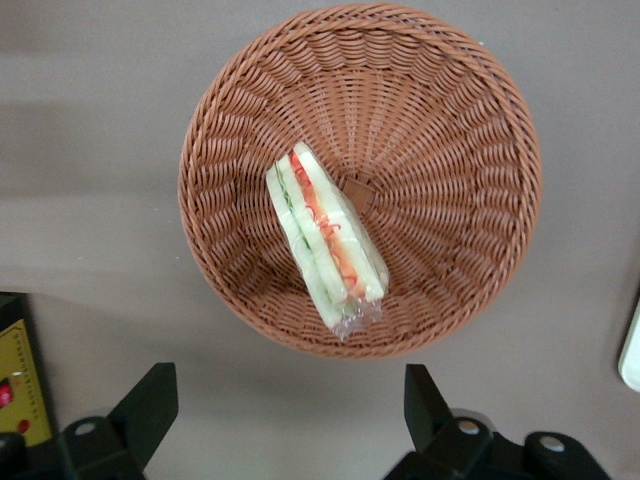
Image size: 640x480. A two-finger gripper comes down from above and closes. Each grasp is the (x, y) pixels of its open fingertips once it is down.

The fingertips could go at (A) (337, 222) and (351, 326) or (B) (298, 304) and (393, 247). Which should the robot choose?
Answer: B

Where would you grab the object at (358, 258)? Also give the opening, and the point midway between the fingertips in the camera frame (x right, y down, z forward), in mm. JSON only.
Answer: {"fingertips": [[287, 282], [378, 229]], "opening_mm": 80, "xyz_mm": [7, 9, 288]}

